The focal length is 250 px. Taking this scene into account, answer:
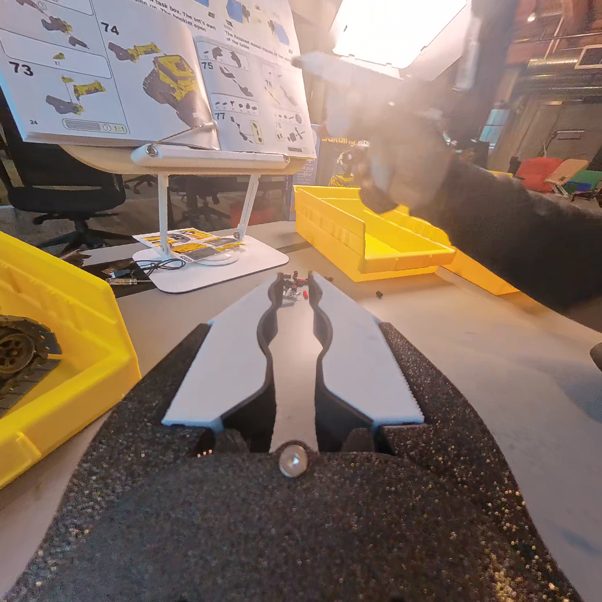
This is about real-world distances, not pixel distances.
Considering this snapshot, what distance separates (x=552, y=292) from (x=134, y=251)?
0.583 metres

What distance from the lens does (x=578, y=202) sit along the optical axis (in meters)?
2.785

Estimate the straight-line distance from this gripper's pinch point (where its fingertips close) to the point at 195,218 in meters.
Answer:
2.141

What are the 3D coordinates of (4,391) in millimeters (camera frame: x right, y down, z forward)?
(-223, 68, 190)

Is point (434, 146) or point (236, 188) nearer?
point (434, 146)

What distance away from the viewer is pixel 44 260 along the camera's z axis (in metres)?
0.174

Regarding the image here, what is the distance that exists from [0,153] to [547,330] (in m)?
4.171

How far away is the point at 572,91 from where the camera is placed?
438.9 cm

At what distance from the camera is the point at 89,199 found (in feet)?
5.162

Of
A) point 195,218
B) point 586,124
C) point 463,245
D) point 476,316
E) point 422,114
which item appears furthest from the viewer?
point 586,124

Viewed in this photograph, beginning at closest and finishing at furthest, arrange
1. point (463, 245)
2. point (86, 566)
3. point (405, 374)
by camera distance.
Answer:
point (86, 566) → point (405, 374) → point (463, 245)

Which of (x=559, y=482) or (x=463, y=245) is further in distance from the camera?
(x=463, y=245)

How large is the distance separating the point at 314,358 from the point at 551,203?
0.935ft

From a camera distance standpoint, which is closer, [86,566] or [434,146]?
[86,566]

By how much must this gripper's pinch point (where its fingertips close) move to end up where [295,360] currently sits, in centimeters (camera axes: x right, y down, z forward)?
(-0.6, 7.6, 10.8)

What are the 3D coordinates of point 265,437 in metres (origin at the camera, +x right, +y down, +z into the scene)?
(-0.027, 0.103, 0.190)

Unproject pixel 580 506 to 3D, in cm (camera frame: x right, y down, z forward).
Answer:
(19.2, 14.1, 17.3)

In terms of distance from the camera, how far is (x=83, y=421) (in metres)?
0.162

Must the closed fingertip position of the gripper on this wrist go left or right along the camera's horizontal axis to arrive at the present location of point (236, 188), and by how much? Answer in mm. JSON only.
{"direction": "left", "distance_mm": 529}

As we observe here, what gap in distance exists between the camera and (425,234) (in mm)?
504

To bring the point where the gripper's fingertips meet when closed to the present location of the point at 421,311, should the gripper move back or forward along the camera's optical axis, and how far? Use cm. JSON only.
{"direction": "forward", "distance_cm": 21.6}

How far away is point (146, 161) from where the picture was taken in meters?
0.270

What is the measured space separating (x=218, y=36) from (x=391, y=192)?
0.306 meters

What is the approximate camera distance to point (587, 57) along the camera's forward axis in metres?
4.232

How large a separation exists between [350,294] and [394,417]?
1.078 ft

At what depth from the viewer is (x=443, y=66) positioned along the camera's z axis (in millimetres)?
547

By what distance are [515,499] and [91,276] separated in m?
0.214
